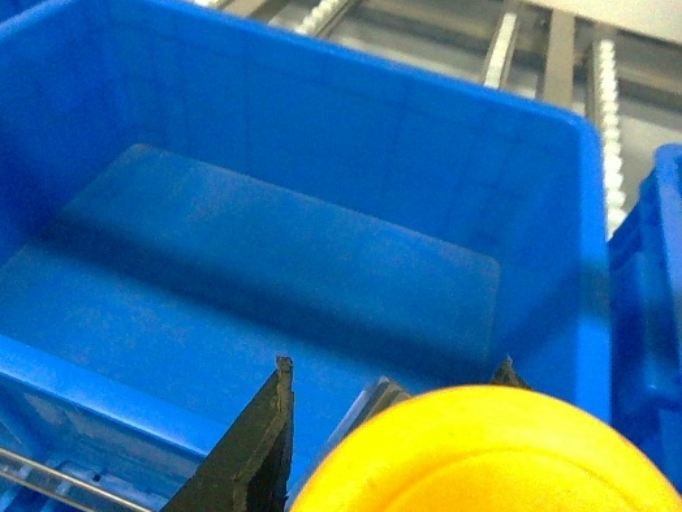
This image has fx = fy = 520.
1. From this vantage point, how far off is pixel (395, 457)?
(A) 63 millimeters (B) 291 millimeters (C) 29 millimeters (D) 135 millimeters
A
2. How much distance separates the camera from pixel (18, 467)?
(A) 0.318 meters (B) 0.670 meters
A
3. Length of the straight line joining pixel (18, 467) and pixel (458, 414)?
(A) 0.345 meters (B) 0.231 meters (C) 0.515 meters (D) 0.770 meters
A
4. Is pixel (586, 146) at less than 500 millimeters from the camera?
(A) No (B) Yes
B
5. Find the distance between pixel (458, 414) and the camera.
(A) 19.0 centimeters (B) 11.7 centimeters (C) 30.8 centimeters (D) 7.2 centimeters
D
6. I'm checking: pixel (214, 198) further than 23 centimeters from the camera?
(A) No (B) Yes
B
